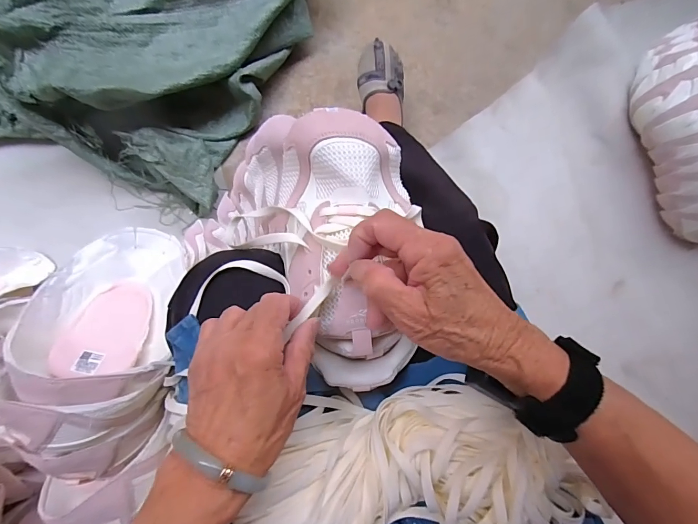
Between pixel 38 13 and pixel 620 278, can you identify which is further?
pixel 620 278

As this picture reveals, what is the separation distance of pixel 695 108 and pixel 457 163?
40.2 cm

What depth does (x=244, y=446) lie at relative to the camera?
0.219m

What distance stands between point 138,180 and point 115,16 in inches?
10.37

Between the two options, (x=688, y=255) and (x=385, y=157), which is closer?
(x=385, y=157)

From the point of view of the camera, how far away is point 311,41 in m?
0.782

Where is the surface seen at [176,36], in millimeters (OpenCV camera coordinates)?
(-299, -390, 652)

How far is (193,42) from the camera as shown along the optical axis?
0.658 m

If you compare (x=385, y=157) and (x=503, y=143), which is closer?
(x=385, y=157)

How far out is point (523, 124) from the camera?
29.69 inches

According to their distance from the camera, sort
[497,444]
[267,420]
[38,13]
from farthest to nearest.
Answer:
[38,13] → [497,444] → [267,420]

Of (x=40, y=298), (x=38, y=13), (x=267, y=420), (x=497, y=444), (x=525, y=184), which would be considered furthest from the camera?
(x=525, y=184)

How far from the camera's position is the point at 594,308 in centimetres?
73.2

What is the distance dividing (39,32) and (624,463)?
0.844m

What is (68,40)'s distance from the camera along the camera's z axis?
1.925 feet

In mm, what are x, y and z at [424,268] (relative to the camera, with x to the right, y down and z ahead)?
(45, 4, 224)

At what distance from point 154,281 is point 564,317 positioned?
70.8 centimetres

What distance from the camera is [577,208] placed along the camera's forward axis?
2.452ft

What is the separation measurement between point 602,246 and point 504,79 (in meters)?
0.400

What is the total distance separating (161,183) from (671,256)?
39.05 inches

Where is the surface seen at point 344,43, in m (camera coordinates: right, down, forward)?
(-0.010, -0.459, 0.791)

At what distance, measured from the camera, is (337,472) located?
29.9cm

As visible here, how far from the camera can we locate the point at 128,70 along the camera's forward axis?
0.615 meters
